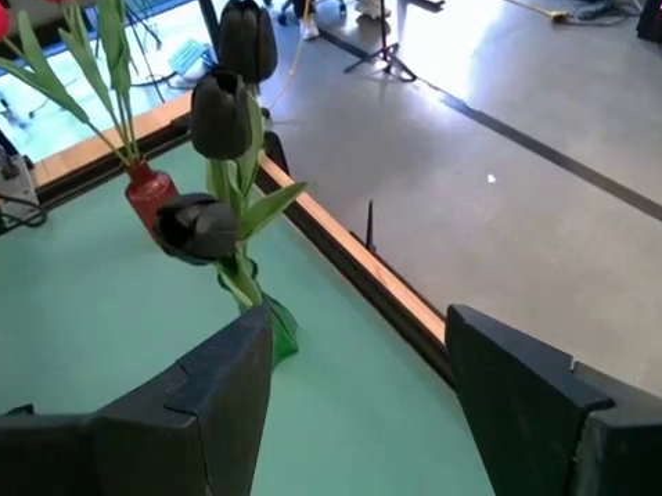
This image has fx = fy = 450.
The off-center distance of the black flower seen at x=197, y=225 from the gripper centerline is 6.4 centimeters left.
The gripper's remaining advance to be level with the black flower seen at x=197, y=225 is 8.0 centimeters.
